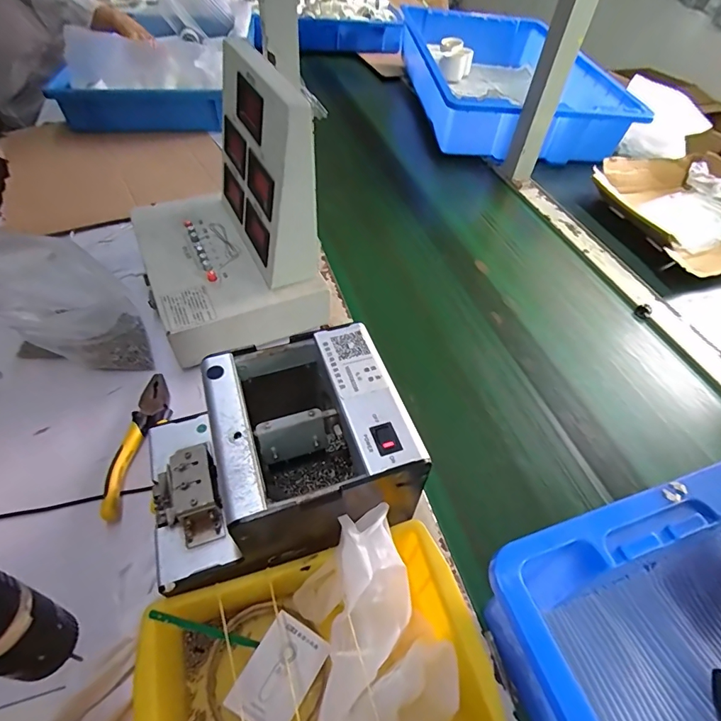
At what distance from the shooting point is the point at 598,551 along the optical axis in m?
0.28

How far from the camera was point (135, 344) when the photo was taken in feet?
1.53

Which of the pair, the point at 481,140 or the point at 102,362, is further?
the point at 481,140

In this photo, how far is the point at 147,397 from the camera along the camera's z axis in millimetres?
431

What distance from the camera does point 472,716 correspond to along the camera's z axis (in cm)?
24.7

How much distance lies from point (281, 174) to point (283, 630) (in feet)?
1.24

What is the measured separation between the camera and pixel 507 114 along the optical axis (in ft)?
2.61

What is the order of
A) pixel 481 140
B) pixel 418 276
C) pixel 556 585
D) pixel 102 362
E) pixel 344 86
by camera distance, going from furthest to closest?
pixel 344 86 > pixel 481 140 > pixel 418 276 > pixel 102 362 > pixel 556 585

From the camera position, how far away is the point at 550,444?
45.1cm

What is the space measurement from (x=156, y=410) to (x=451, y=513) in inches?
11.95

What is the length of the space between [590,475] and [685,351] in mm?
259

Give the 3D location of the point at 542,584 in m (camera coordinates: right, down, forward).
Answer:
(0.137, 0.169, 0.317)

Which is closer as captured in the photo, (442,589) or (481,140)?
(442,589)

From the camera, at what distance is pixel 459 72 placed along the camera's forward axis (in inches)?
43.87

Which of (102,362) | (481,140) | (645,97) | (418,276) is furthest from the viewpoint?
(645,97)

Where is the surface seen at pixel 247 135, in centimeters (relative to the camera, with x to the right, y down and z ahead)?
(-11.8, -23.5, 44.7)

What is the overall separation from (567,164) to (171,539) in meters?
0.96

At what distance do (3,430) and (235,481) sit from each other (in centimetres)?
32.4

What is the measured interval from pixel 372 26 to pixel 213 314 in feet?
4.09

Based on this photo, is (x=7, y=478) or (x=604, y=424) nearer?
(x=7, y=478)

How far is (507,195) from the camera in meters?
0.83

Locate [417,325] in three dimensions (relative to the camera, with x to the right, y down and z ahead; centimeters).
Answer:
(7.5, -4.5, 56.3)

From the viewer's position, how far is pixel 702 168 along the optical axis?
770mm
